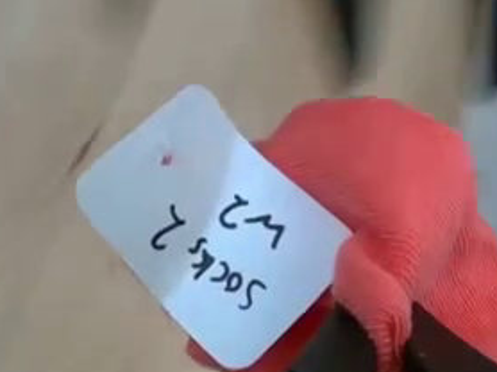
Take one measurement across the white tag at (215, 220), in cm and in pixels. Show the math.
Physical size ≈ 3.4 cm
Edges: (148, 288), (271, 165)
Size in the image = √((271 − 148)² + (288 − 165)²) = 174 px
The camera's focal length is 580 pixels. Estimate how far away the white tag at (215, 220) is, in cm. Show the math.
Depth = focal length × physical size / size in the image = 580 × 3.4 / 174 = 11.3 cm
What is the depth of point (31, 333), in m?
0.25
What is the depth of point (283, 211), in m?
0.11
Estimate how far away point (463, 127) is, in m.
0.40
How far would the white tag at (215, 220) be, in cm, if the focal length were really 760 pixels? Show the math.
Depth = focal length × physical size / size in the image = 760 × 3.4 / 174 = 14.9 cm
